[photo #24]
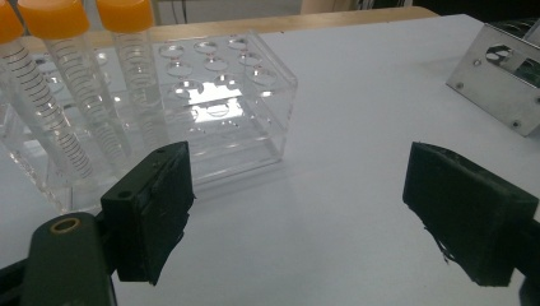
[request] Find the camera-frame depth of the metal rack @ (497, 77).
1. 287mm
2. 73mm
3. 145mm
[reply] 1. 287mm
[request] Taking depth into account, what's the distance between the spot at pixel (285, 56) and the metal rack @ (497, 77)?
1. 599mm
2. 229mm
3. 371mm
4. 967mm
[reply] 2. 229mm
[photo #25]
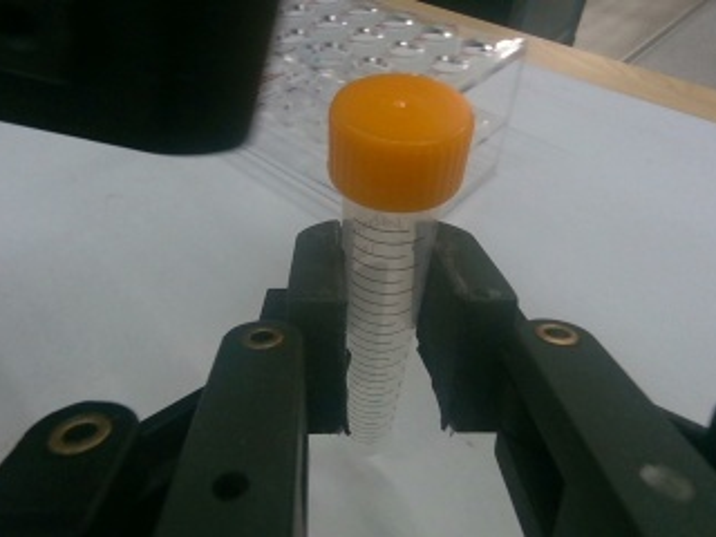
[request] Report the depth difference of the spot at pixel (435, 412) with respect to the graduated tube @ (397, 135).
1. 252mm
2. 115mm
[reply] 2. 115mm
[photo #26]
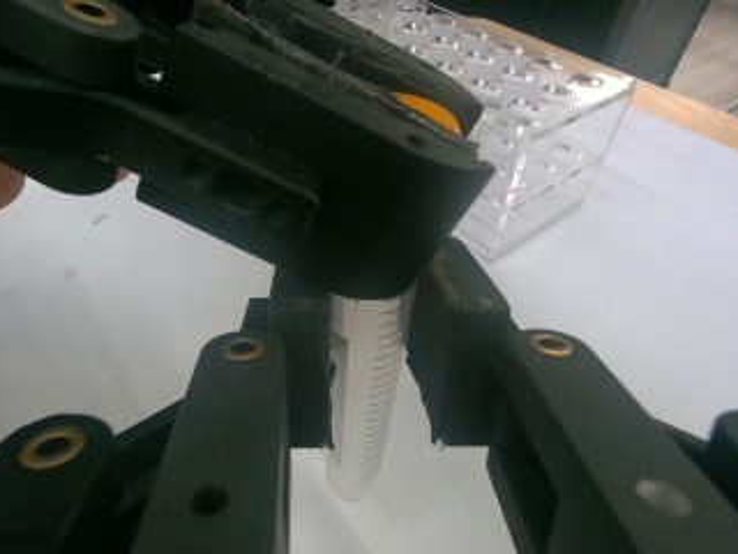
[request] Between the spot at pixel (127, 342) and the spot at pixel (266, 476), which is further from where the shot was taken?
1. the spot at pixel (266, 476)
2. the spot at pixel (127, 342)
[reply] 2. the spot at pixel (127, 342)
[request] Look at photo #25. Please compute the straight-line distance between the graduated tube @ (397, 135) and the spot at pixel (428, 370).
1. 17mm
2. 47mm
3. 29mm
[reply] 2. 47mm
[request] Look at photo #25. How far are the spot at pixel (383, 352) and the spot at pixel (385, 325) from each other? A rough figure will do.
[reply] 8mm.
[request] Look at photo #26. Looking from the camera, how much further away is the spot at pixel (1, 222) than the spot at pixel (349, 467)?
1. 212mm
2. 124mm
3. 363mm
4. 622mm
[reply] 2. 124mm
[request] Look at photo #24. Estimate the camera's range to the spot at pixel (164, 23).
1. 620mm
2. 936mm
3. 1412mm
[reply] 3. 1412mm
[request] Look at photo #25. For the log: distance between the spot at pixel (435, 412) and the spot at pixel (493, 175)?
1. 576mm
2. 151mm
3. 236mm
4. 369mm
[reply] 2. 151mm
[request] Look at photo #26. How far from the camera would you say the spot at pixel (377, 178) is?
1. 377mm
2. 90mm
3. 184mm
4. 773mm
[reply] 2. 90mm
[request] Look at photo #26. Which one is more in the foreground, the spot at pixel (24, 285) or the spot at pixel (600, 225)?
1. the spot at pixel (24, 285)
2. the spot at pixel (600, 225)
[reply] 1. the spot at pixel (24, 285)
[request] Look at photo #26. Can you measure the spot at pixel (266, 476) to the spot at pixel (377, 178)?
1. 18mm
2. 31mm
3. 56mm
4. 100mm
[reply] 3. 56mm
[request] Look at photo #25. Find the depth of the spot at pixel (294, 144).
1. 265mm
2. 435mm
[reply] 1. 265mm
